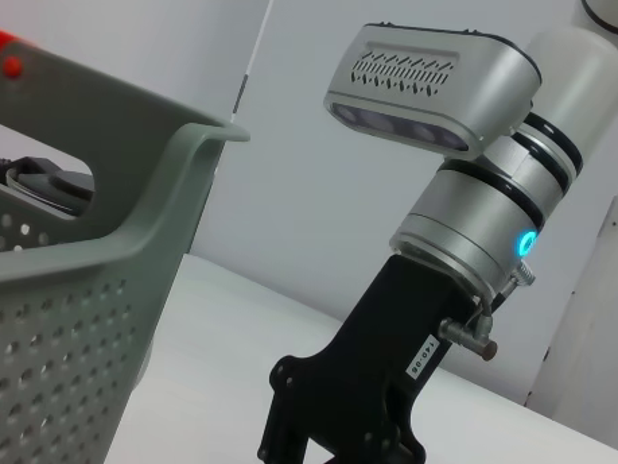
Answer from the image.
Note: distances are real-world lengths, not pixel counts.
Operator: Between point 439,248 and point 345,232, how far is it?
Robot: about 519mm
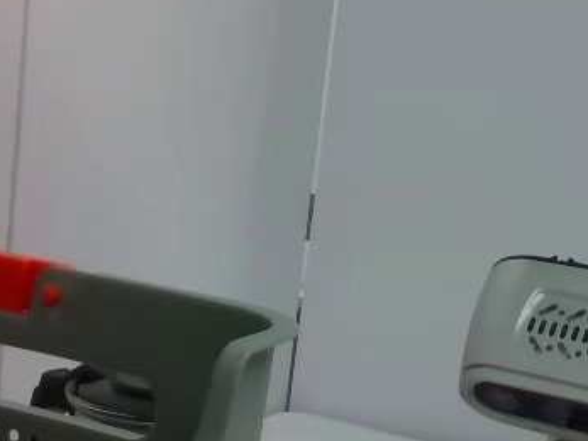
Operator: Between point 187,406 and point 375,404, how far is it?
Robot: about 556mm
